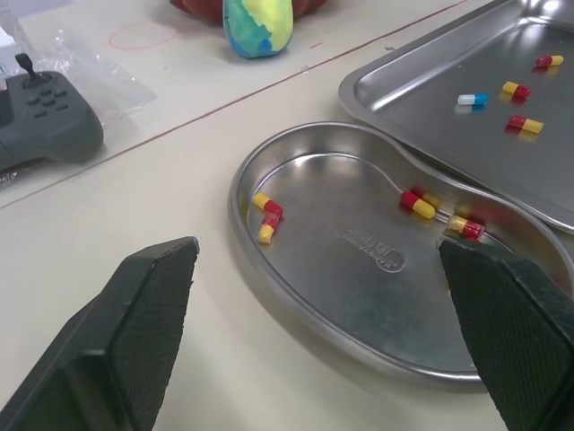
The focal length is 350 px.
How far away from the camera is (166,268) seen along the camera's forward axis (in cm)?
7.9

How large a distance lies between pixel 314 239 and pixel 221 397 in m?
0.091

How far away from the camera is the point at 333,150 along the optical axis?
236 millimetres

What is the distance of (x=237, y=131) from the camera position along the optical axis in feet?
0.873

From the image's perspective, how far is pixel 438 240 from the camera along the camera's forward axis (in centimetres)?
18.6

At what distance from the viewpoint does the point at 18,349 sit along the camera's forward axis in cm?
16.1

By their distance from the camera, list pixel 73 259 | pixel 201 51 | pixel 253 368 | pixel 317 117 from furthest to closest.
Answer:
pixel 201 51 → pixel 317 117 → pixel 73 259 → pixel 253 368

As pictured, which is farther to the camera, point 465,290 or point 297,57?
point 297,57

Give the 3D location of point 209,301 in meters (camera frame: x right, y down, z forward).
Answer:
(-0.039, 0.040, 0.170)

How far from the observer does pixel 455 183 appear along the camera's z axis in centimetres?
18.6

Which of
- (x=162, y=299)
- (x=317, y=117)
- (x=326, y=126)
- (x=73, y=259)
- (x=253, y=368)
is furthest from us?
(x=317, y=117)

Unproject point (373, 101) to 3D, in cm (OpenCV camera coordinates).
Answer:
(6.5, -9.0, 27.3)

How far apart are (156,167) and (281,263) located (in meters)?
0.122

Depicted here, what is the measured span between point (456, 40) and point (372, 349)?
0.308 meters

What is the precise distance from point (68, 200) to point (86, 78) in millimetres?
123

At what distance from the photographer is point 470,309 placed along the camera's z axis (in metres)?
0.084

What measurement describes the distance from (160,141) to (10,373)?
170 mm

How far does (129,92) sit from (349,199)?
0.220 m

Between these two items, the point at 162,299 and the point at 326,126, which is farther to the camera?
the point at 326,126

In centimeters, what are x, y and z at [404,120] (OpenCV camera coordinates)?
(8.7, -7.3, 26.6)

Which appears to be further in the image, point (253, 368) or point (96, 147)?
point (96, 147)

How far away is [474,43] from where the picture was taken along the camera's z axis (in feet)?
1.088

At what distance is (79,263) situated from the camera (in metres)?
0.192
